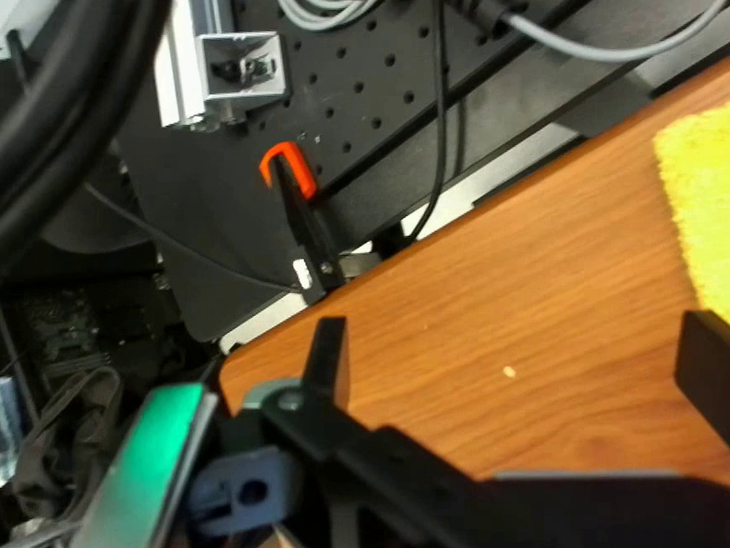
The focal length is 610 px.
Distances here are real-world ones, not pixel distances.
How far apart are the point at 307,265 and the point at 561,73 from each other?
177mm

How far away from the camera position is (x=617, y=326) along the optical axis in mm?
266

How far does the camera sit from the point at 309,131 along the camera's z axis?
1.298ft

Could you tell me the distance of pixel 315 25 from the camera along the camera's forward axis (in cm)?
37.8

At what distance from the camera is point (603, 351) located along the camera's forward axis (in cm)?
27.1

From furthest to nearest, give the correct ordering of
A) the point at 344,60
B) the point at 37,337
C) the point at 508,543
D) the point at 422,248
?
the point at 37,337 > the point at 344,60 > the point at 422,248 > the point at 508,543

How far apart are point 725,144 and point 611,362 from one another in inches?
4.08

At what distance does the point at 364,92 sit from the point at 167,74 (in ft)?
0.491

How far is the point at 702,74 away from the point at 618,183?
53 mm

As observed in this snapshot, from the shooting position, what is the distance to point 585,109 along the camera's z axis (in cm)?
29.9

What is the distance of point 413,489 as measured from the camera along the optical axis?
8.2 cm

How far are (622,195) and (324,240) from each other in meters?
0.188

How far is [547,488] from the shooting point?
90mm

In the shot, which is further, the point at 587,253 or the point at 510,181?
the point at 510,181

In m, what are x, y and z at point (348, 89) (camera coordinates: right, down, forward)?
(-0.009, -0.112, 0.374)

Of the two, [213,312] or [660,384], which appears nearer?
[660,384]

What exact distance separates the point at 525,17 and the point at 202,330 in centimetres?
32.9

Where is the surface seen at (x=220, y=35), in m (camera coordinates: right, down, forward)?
(-0.093, -0.155, 0.405)

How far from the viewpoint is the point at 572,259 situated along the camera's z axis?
274mm

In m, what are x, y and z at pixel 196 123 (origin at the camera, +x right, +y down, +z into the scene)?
(-0.116, -0.105, 0.436)

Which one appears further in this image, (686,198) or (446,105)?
(446,105)

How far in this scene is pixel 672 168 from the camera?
0.238m

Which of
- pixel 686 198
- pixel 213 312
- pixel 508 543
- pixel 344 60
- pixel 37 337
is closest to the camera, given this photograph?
pixel 508 543
